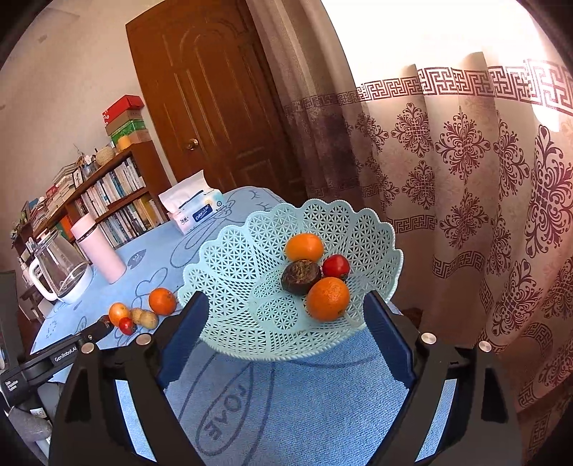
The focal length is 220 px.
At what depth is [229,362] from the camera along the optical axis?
176 mm

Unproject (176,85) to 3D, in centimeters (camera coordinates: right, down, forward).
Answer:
(-65.2, -89.9, 98.6)

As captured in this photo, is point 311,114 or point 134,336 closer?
point 134,336

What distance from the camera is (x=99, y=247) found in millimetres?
352

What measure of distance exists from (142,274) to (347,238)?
37.9 centimetres

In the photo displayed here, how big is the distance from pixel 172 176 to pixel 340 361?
1434 mm

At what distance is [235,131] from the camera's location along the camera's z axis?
1183 millimetres

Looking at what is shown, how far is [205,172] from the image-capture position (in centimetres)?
127.5

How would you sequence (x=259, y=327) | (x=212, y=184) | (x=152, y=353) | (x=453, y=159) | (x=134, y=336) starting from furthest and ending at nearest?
(x=212, y=184) > (x=453, y=159) > (x=134, y=336) > (x=259, y=327) > (x=152, y=353)

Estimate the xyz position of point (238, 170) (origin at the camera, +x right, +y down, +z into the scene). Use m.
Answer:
(-0.283, -0.393, 1.295)

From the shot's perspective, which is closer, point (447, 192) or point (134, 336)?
point (134, 336)

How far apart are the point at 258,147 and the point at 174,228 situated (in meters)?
0.90

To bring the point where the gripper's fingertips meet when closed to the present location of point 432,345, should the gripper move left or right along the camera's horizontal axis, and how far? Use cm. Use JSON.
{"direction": "right", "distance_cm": 5.5}

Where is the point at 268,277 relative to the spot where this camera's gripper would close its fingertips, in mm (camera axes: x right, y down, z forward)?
(-21, 15, 131)

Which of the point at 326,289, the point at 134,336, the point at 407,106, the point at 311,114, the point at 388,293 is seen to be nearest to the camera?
the point at 388,293

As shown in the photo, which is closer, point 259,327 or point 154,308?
point 259,327

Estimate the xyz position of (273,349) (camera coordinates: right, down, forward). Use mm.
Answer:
(-9, 92, 160)

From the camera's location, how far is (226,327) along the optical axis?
0.19m

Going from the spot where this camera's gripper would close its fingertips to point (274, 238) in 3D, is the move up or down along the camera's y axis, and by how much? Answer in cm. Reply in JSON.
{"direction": "up", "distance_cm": 3.2}

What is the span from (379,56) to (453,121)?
301 millimetres

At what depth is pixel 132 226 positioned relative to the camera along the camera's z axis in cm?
120.9

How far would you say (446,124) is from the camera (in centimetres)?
25.9

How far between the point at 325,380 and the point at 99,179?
5.210 feet

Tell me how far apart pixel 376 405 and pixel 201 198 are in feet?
1.57

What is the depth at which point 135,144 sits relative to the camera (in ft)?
3.05

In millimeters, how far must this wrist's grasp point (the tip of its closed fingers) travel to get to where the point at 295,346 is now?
61

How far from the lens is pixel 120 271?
1.290 ft
